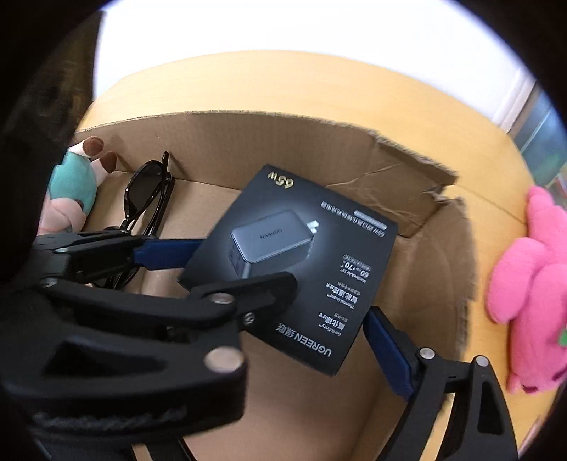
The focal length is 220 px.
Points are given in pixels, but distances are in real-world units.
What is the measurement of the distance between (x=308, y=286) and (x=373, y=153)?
0.089 metres

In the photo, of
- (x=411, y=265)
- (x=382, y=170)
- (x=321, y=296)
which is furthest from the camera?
(x=411, y=265)

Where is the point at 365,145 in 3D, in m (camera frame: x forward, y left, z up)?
(0.115, -0.049, 0.060)

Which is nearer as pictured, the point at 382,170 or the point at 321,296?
the point at 321,296

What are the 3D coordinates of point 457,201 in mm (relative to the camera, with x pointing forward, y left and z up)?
(116, -123, 31)

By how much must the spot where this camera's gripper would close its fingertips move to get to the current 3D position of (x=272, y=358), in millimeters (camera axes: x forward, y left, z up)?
(11, 10, -44)

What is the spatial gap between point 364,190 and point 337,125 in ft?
0.168

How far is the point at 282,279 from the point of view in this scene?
95 mm

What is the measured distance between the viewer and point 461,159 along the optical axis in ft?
0.772

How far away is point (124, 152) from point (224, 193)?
13.3 cm

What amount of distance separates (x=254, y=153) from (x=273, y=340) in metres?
0.123

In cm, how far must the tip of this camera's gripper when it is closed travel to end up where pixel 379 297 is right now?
7.7

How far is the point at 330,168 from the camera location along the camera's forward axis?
0.453 feet

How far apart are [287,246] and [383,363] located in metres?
0.073

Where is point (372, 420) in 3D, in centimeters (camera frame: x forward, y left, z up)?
(11.5, -6.7, -13.3)

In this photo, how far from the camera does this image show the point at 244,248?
0.355 feet

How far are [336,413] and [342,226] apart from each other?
13.4 centimetres

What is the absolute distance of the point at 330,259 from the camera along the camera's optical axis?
4.34 inches

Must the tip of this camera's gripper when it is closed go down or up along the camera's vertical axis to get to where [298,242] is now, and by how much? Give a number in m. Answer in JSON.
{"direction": "up", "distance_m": 0.038}

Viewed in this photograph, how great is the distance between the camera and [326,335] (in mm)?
95

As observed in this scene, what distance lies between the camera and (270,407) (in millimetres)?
125

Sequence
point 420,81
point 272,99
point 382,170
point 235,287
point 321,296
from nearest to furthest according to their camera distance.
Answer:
point 235,287 → point 321,296 → point 382,170 → point 272,99 → point 420,81

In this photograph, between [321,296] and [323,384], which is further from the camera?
[323,384]

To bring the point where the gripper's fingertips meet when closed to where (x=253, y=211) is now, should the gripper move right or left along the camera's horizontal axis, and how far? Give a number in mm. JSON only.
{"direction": "left", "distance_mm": 19}

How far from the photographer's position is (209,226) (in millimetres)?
183

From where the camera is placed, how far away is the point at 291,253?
109 mm

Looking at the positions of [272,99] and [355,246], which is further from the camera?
[272,99]
